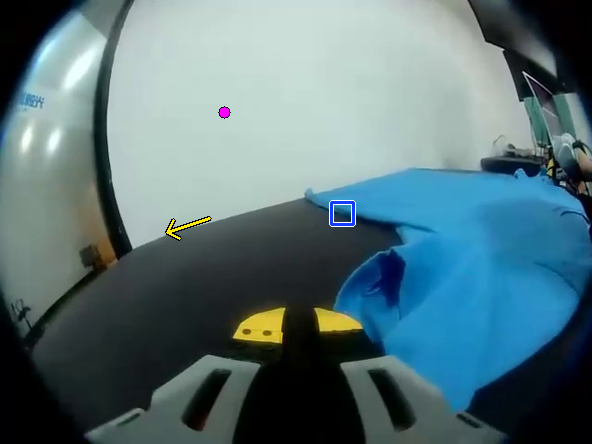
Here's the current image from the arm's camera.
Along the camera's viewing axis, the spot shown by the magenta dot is 0.509 m out.
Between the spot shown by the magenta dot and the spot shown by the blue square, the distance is 0.481 m.
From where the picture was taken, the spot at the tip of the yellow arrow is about 0.546 m away.
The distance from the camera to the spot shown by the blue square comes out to 0.341 m.
